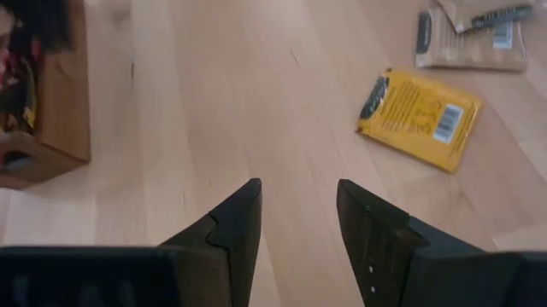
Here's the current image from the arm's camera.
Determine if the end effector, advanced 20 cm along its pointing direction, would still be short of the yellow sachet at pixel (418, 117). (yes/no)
no

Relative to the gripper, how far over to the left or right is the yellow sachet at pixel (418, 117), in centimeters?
right 9.8

